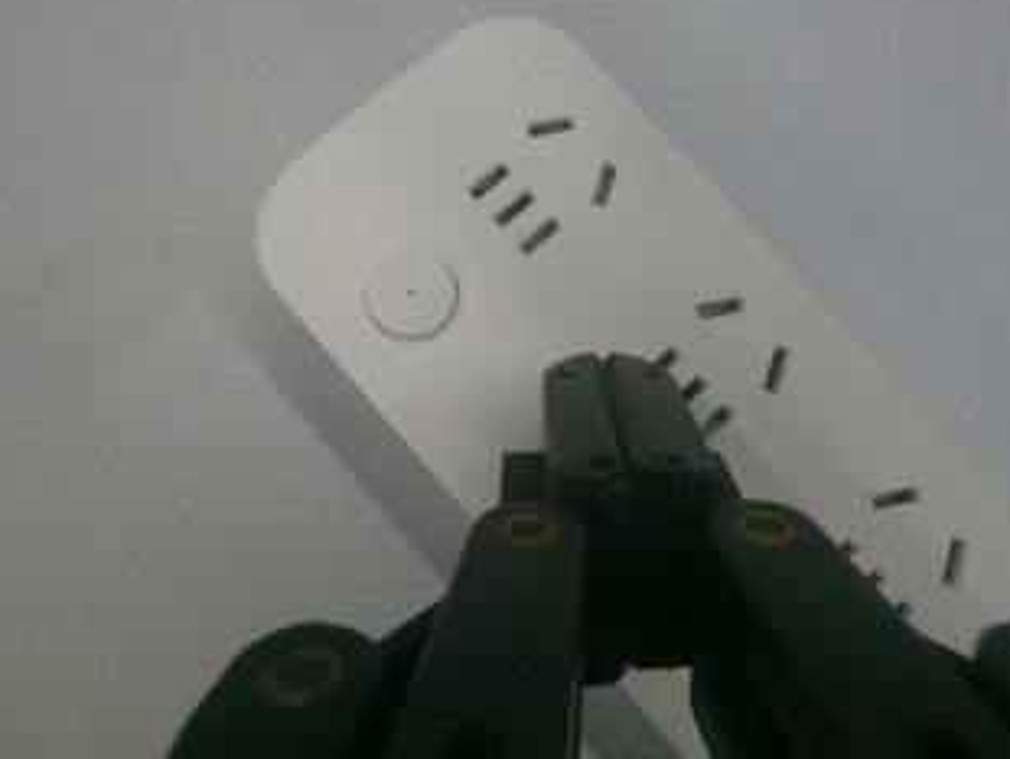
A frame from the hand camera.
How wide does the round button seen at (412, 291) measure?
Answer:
1.5 centimetres.
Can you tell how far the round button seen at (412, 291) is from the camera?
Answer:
11.5 centimetres.
